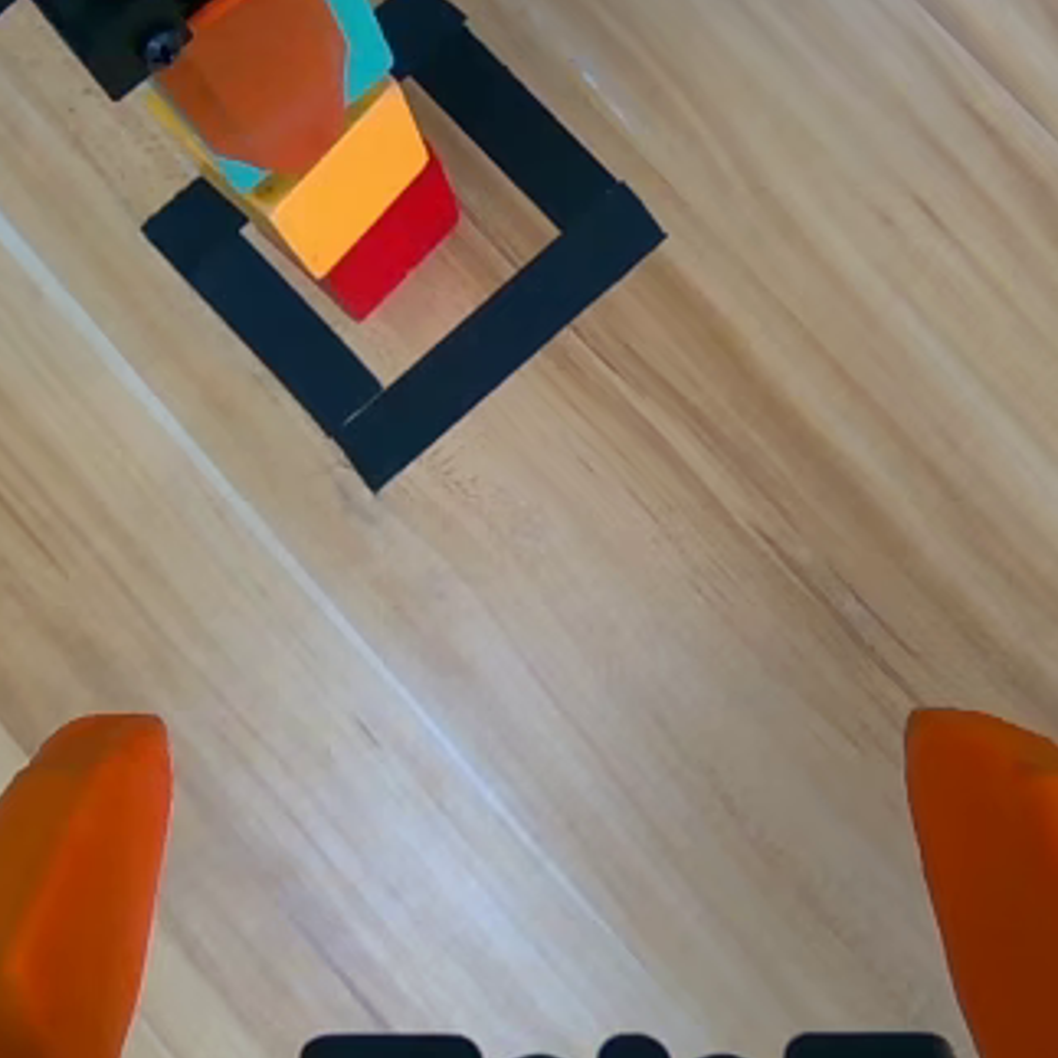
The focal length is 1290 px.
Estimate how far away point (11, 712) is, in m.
0.354
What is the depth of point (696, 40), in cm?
33.8
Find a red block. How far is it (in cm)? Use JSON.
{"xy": [417, 217], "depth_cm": 32.2}
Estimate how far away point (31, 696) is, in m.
0.353
